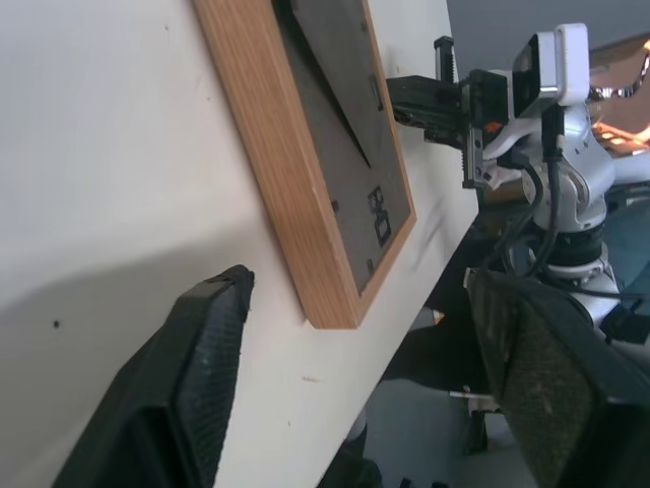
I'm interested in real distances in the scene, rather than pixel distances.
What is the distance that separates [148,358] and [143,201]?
5.4 centimetres

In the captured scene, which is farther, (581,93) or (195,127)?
(581,93)

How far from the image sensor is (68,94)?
0.091 meters

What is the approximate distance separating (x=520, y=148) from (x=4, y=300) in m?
0.317

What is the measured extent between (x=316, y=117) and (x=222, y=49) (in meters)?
0.037

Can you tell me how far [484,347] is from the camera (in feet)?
0.311

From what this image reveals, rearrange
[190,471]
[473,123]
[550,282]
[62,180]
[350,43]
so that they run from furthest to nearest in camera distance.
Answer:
[550,282] → [473,123] → [350,43] → [62,180] → [190,471]

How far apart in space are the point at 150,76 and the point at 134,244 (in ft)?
0.157

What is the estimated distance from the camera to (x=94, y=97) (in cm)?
9.6

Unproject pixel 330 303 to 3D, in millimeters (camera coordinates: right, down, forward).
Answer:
(2, 23, 157)

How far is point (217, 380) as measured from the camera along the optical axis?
0.075 m

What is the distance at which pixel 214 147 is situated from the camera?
13.0 centimetres

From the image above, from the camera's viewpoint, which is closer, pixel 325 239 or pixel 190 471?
pixel 190 471

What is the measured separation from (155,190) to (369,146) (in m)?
0.109

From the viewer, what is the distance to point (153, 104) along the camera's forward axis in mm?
111

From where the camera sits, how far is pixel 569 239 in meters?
0.361

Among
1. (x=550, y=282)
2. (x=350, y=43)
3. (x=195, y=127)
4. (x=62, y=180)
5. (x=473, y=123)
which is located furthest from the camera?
(x=550, y=282)

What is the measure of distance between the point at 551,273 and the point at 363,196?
299 mm

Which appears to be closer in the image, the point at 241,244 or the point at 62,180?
the point at 62,180

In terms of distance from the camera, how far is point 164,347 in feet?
0.216

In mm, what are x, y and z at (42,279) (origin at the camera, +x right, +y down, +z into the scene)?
(-59, 7, 83)

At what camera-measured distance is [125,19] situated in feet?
0.344

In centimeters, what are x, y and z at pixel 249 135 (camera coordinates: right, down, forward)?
(-2.6, -3.7, 13.6)
